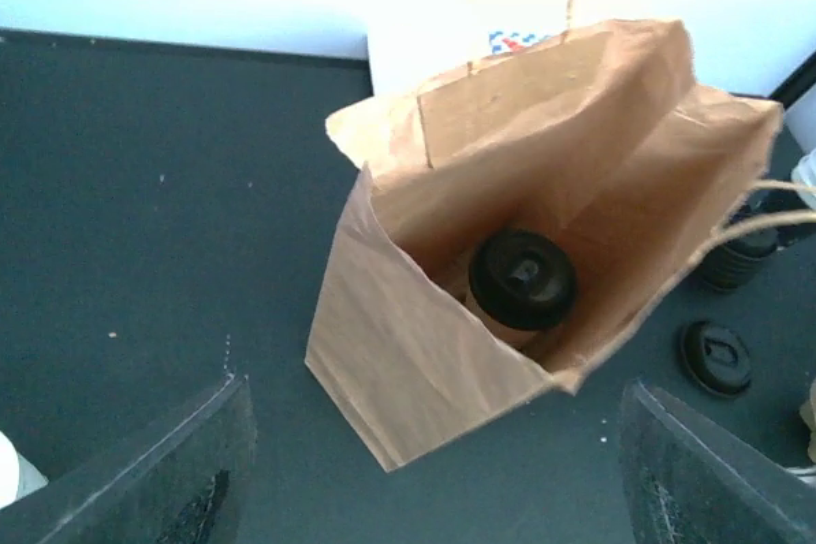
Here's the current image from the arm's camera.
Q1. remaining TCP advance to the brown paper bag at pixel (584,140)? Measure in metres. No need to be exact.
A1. Roughly 0.34m.

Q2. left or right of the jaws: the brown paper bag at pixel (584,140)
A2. I'm going with right.

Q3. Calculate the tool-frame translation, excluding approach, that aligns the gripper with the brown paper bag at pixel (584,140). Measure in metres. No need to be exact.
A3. You'd move 0.11m to the right and 0.05m down.

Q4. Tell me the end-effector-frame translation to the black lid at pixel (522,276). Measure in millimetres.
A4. You'd move 63mm to the right, 141mm down and 283mm forward.

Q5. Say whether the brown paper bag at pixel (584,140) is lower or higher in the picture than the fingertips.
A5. In the picture, the brown paper bag at pixel (584,140) appears higher than the fingertips.

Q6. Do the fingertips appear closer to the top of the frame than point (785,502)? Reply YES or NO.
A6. YES.

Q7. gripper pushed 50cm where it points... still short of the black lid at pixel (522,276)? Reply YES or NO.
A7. NO.

